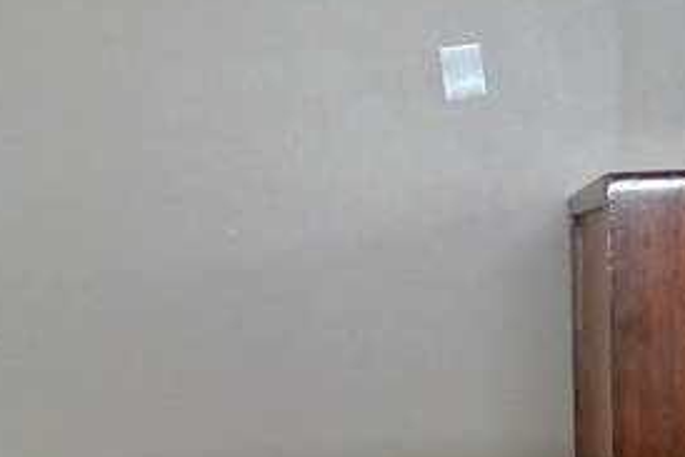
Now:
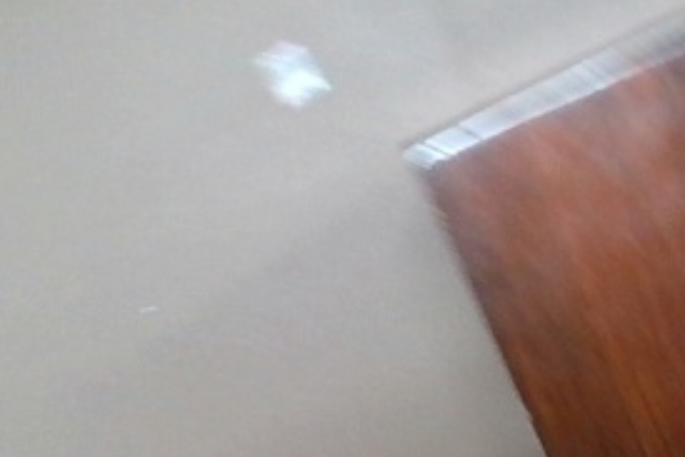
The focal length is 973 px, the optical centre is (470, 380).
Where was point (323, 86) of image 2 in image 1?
[482, 89]
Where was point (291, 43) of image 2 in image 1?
[472, 40]
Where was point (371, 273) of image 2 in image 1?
[457, 283]
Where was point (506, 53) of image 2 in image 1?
[666, 131]
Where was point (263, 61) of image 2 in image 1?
[441, 45]
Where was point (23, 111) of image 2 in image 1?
out of view
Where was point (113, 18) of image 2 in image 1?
out of view
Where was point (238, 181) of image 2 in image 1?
[368, 146]
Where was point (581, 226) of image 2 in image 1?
out of view
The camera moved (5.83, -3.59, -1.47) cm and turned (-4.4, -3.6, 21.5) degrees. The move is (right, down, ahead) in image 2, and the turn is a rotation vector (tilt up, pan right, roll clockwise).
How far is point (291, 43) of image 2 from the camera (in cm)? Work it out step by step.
In image 1: (472, 40)
Lens distortion: small
With the camera's turn undone = (472, 40) rotated by (4.4, 3.6, -21.5) degrees = (390, -31)
Parallax in x = 390 - 291 = 99 px
Pixels from centre = 390 - 470 = -80 px
Depth = (focal length × move right - pixels from centre × move ahead) / parallax = (973 × 5.83 - (-80) × (-1.47)) / 99 = (5672.59 - 117.6) / 99 = 5554.99 / 99 = 56.1 cm
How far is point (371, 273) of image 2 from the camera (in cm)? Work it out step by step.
In image 1: (457, 283)
Lens distortion: small
With the camera's turn undone = (457, 283) rotated by (4.4, 3.6, -21.5) degrees = (468, 209)
Parallax in x = 468 - 371 = 97 px
Pixels from centre = 468 - 470 = -2 px
Depth = (focal length × move right - pixels from centre × move ahead) / parallax = (973 × 5.83 - (-2) × (-1.47)) / 97 = (5672.59 - 2.94) / 97 = 5669.65 / 97 = 58.4 cm
